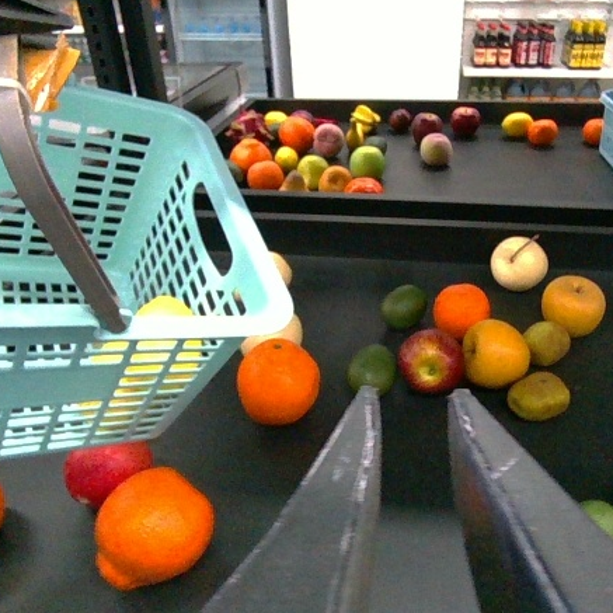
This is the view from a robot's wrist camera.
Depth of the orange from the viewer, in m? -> The distance from the camera to the orange is 0.61 m.
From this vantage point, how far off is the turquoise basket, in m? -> The turquoise basket appears at a camera distance of 0.54 m.
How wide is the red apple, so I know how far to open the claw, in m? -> To grasp the red apple, the gripper must open about 0.08 m.
